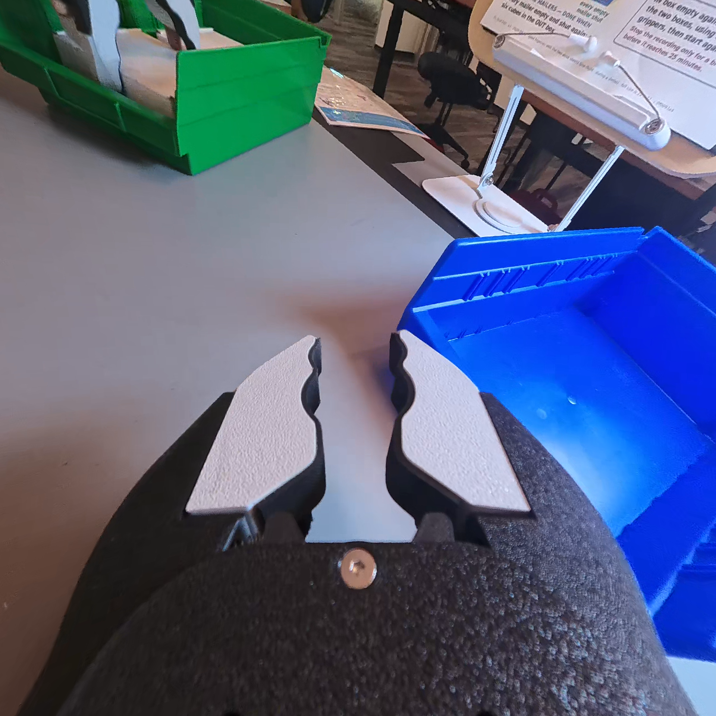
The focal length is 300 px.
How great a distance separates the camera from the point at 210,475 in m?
0.068

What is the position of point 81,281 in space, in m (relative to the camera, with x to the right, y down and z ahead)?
(-0.202, -0.056, 0.219)

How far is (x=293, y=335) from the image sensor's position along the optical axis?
241mm

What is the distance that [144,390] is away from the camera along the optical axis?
18.8 cm

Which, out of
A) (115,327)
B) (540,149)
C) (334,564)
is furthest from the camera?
(540,149)

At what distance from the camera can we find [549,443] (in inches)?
9.54

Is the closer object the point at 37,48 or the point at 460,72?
the point at 37,48

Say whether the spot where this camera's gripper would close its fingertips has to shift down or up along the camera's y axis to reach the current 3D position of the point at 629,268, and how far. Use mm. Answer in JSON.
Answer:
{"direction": "up", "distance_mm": 88}

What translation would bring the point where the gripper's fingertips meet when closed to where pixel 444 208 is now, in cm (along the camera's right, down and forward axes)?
(12.5, -20.6, 28.8)

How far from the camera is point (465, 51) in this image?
87.23 inches

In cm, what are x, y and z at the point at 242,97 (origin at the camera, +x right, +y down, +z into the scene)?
(-12.4, -27.9, 32.1)

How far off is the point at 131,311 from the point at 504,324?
328 mm

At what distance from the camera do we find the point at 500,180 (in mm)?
2340

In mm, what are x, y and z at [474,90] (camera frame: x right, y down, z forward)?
(786, -1796, 2020)

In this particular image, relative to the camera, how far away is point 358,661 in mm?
40

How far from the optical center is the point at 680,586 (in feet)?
0.483

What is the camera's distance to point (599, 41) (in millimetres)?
292

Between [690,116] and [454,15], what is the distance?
1805 mm

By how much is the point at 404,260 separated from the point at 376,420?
0.200 meters

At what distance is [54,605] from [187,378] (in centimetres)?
11.7

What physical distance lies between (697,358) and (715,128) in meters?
0.199

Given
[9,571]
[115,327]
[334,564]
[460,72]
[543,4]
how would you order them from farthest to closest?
[460,72] > [543,4] > [115,327] > [9,571] > [334,564]

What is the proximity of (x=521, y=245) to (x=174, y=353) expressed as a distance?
0.255 metres

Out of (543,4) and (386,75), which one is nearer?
(543,4)

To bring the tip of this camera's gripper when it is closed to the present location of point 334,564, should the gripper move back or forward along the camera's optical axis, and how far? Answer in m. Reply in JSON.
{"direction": "back", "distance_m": 0.094}

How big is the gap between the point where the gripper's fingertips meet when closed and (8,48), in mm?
441
